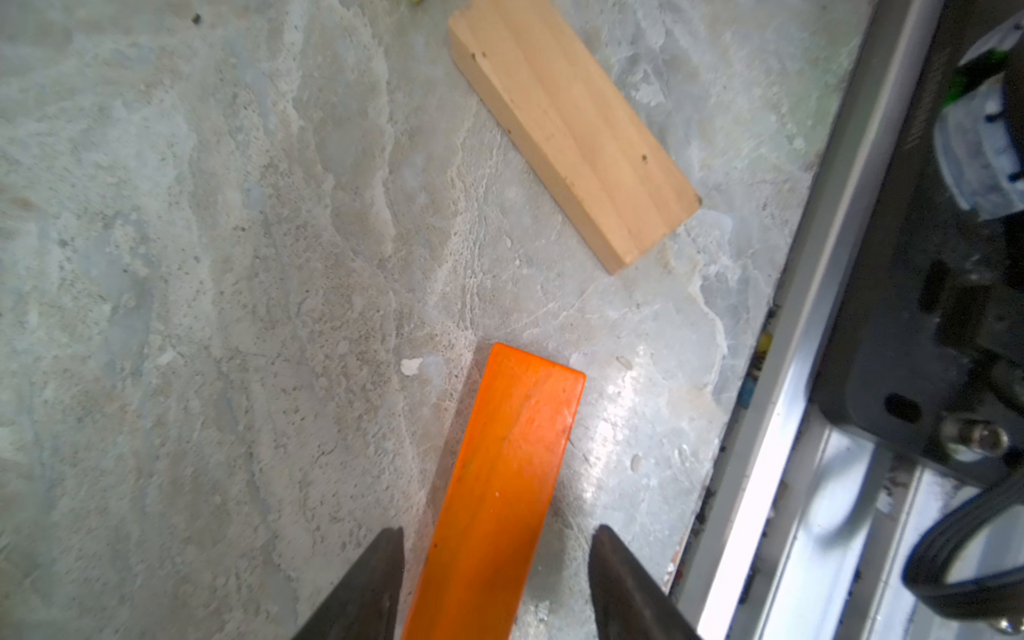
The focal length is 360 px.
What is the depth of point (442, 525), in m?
0.10
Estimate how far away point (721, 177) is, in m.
0.12
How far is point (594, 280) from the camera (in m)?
0.12
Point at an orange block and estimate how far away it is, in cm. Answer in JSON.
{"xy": [488, 527], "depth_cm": 9.7}
